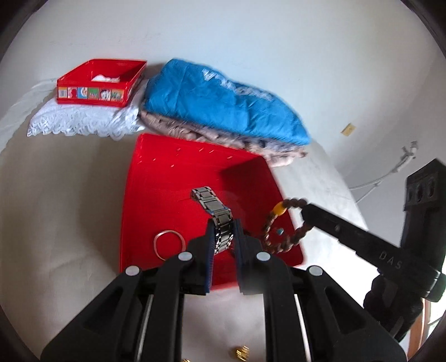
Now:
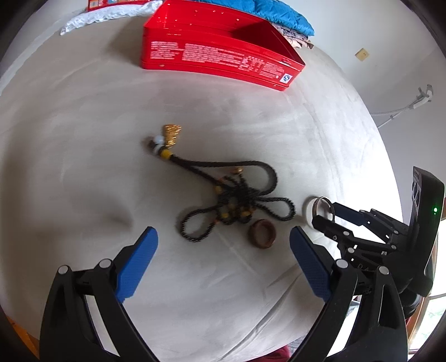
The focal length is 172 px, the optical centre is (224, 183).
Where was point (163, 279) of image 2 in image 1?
out of view
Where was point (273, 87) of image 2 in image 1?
hidden
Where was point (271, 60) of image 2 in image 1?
hidden
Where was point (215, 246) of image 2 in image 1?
out of view
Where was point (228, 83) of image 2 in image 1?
[223, 299]
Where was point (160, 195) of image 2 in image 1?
out of view
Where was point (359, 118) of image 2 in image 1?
hidden
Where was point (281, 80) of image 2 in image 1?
hidden
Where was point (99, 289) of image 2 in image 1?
on the gripper
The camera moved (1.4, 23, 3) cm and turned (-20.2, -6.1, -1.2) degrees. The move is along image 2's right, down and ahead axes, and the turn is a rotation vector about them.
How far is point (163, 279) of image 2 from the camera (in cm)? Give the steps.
Same point in image 1: out of view, so can't triangulate
Depth: about 12.1 cm
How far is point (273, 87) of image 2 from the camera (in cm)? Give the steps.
Same point in image 1: hidden, so can't triangulate
Depth: about 25.0 cm
